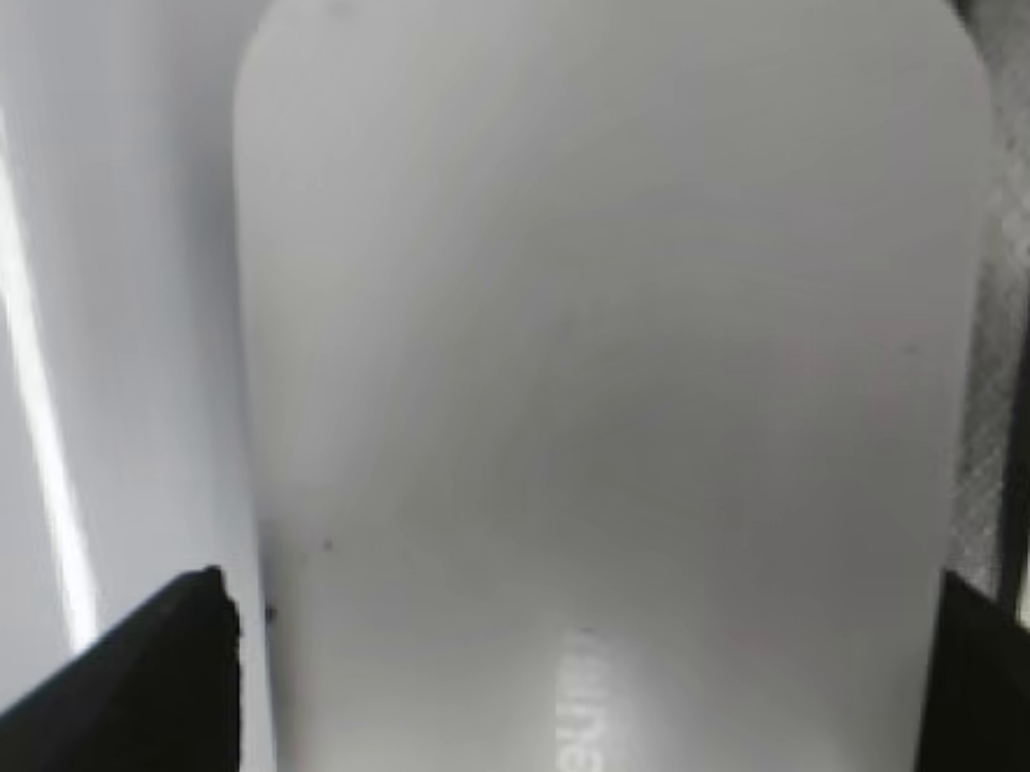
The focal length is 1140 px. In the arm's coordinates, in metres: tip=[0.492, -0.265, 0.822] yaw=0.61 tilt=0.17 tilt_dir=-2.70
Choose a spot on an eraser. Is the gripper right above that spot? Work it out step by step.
Eraser: pixel (605, 463)
Spot straight below the gripper: (550, 638)
Gap right in the picture ≈ 0.007 m
Gap up in the picture ≈ 0.028 m
Picture right, in the arm's axes = (cos(yaw), sin(yaw)) = (cos(0.61), sin(0.61)) = (0.820, 0.573)
Picture up, in the arm's axes = (-sin(yaw), cos(yaw)) = (-0.573, 0.820)
Move = gap right · picture right + gap up · picture up = 0.007 · (0.820, 0.573) + 0.028 · (-0.573, 0.820) = (-0.010, 0.027) m
Target = tip + move = (0.492, -0.265) + (-0.010, 0.027) = (0.482, -0.238) m
Distance to move = √((-0.010)² + 0.027²) = 0.029 m
Lined up (within 0.02 m)? 0.029 ≥ 0.02, so no
